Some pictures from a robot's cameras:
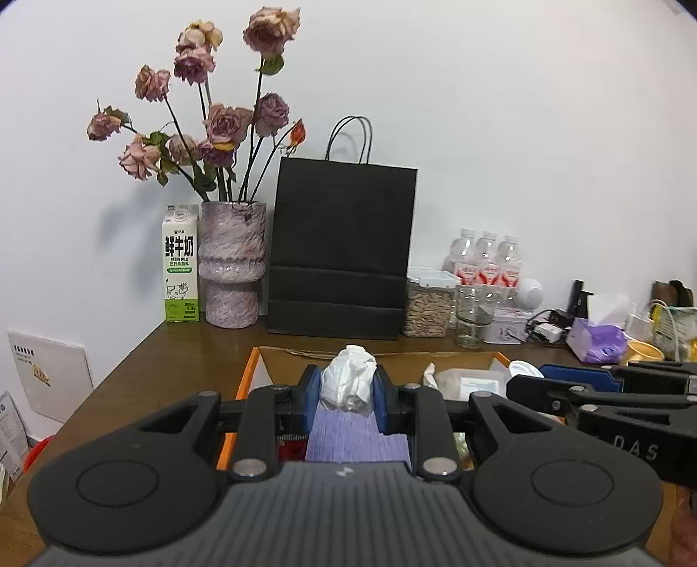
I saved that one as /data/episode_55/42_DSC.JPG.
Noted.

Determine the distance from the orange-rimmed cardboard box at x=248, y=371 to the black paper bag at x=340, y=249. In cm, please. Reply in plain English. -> The 3D distance between the orange-rimmed cardboard box at x=248, y=371 and the black paper bag at x=340, y=249 comes to 32.4 cm.
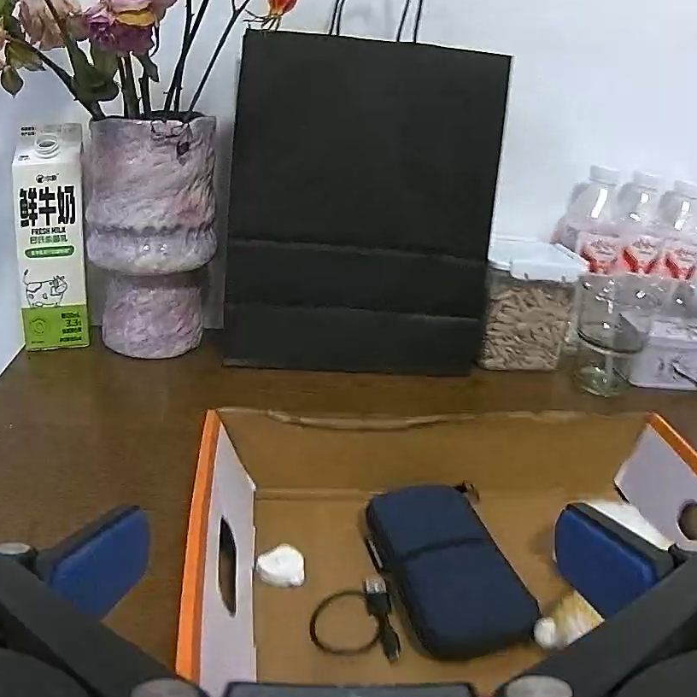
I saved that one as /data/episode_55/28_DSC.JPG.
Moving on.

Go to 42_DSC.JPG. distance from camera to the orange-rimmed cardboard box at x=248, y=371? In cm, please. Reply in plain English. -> The camera sees the orange-rimmed cardboard box at x=248, y=371 at a depth of 32.2 cm.
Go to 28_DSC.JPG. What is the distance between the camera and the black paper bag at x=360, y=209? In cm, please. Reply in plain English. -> As far as I can tell, the black paper bag at x=360, y=209 is 59.4 cm from the camera.
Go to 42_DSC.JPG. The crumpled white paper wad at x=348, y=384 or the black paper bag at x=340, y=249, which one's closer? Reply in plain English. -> Looking at the black paper bag at x=340, y=249 and the crumpled white paper wad at x=348, y=384, the camera sits closer to the crumpled white paper wad.
